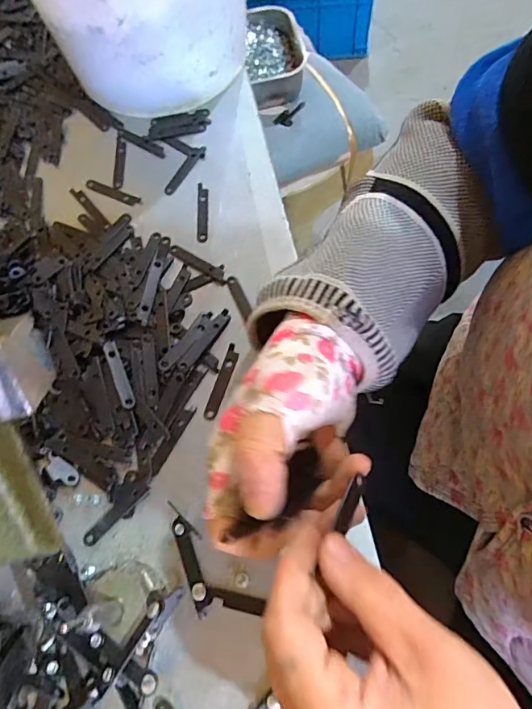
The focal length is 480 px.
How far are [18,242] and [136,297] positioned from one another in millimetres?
118

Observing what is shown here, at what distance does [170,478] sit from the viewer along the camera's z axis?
12.13 inches

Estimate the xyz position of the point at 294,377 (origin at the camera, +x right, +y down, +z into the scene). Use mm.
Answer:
(13, 10, 215)

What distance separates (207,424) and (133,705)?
0.518 feet

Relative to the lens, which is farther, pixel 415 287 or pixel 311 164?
pixel 311 164

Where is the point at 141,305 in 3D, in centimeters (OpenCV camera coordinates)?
(-9.0, -3.5, 34.8)

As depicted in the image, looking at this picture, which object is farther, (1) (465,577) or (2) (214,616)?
(1) (465,577)

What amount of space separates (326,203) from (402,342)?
2.046ft

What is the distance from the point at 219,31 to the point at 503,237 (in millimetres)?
273

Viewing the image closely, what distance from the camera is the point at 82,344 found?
332mm

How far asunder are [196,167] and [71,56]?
13.3cm

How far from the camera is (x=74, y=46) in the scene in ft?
1.238

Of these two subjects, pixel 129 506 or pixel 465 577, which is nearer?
pixel 129 506

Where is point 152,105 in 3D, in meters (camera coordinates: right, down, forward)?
(-0.097, -0.214, 0.416)

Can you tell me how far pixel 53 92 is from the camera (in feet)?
1.454

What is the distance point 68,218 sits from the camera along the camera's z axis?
0.392 metres

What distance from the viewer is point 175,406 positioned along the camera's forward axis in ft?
1.053

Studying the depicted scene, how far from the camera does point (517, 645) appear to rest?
34.5 centimetres

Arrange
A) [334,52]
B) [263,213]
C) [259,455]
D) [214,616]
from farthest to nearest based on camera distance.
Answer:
[334,52]
[263,213]
[214,616]
[259,455]

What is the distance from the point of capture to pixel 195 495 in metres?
0.305

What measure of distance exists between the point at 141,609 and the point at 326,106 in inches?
29.06

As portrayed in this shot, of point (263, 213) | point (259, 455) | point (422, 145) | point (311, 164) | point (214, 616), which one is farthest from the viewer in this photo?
point (311, 164)

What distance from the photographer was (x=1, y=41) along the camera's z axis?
0.459 metres
